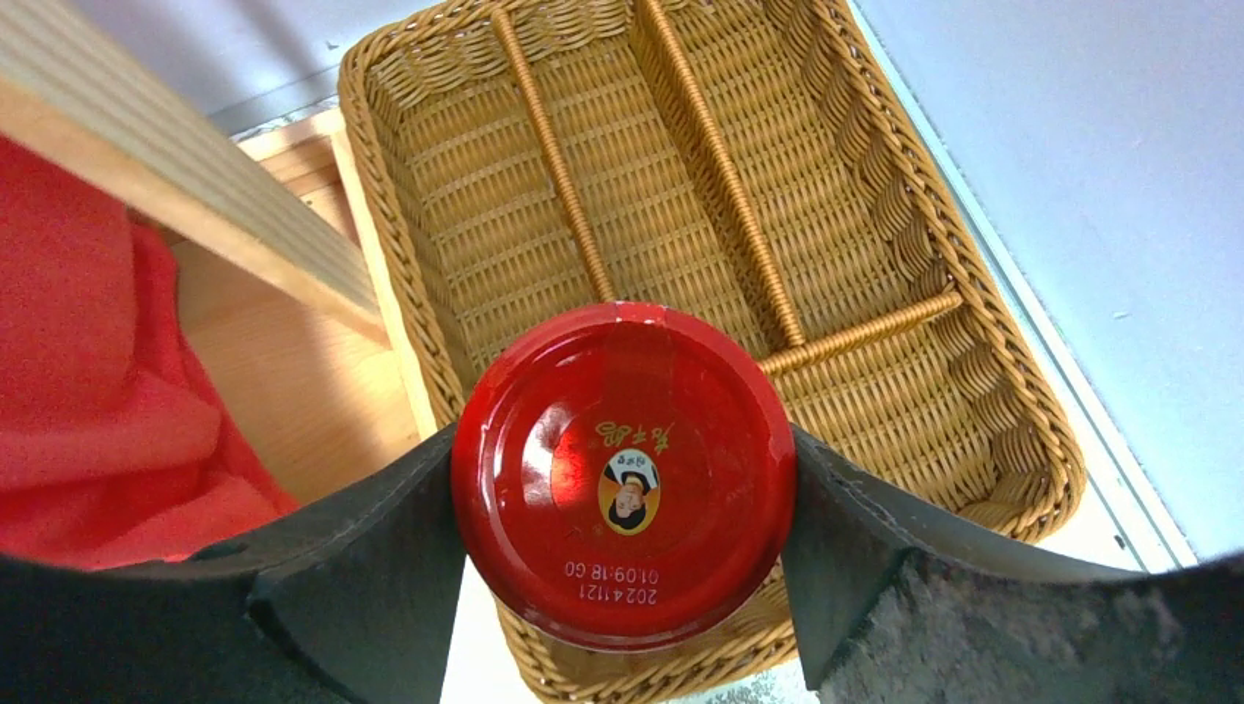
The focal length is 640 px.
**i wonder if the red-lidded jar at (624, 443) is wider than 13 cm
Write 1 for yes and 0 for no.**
0

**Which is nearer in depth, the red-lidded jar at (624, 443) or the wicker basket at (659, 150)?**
The red-lidded jar

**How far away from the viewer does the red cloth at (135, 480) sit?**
Around 0.238 m

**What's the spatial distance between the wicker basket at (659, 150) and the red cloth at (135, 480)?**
Around 0.326 m

